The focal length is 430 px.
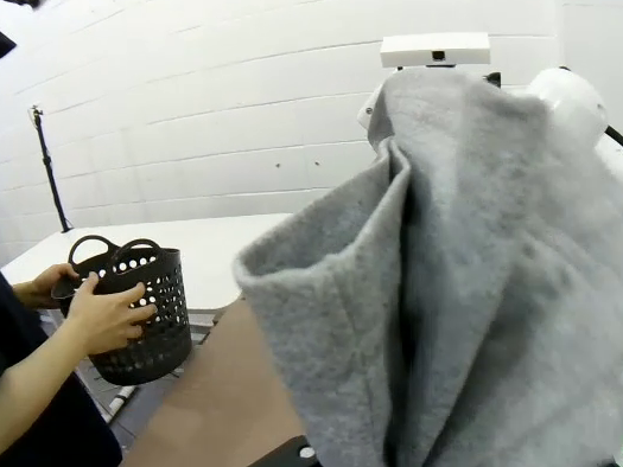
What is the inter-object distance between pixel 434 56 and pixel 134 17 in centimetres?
185.1

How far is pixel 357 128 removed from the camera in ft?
5.320

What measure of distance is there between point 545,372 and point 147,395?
6.921 ft

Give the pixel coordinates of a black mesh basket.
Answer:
[160,347]

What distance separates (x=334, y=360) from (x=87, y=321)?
539mm

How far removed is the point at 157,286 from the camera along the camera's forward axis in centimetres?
60.3

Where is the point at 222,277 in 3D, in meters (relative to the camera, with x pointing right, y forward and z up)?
(-0.218, 1.033, -0.108)

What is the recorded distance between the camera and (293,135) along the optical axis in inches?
66.72

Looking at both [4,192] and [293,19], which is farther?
[4,192]

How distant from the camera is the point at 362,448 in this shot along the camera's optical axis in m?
0.065

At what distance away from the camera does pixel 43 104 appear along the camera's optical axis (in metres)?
1.941

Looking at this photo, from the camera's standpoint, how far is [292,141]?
170.2 centimetres

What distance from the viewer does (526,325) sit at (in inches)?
2.58

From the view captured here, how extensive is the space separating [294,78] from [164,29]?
0.639m

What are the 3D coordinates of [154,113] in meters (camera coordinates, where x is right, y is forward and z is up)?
(-0.707, 1.800, 0.543)

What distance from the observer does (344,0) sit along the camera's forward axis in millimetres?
1457

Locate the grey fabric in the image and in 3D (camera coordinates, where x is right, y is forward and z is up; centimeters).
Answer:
[489, 305], at (2.8, 6.3, -1.1)

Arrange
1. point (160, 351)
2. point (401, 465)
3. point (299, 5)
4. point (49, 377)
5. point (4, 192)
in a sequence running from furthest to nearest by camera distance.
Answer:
point (4, 192) > point (299, 5) > point (160, 351) > point (49, 377) > point (401, 465)

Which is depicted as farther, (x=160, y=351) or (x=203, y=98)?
(x=203, y=98)
